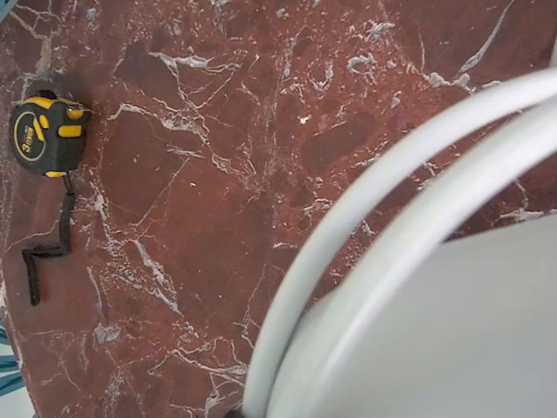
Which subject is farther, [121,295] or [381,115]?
[121,295]

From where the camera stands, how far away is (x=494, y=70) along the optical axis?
0.806 feet

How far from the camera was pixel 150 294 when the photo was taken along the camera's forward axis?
37.8cm

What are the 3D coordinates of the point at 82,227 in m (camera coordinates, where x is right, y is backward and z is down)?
(-0.176, -0.402, 0.015)

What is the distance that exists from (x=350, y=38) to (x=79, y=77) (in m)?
0.24

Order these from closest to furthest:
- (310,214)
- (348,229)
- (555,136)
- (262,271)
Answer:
(555,136) → (348,229) → (310,214) → (262,271)

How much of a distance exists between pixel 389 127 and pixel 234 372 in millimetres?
204

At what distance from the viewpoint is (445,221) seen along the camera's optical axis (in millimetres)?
65

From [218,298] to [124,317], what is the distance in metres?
0.10

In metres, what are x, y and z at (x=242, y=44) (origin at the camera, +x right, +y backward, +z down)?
(-0.026, -0.307, -0.107)

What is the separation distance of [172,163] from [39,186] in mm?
162

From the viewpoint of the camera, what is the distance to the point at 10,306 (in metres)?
0.47

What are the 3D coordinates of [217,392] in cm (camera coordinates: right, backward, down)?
(-4.9, -36.1, 13.1)

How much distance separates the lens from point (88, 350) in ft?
1.38

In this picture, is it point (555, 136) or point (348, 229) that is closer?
point (555, 136)

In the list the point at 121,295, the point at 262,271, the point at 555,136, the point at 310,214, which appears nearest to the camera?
the point at 555,136

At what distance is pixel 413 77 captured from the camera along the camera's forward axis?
264mm

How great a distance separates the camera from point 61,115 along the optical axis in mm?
351

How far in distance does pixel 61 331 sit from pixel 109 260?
0.10m

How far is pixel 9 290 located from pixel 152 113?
257mm

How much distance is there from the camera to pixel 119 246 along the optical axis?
1.261 feet

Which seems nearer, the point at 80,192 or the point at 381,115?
the point at 381,115

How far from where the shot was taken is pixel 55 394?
45.1 centimetres
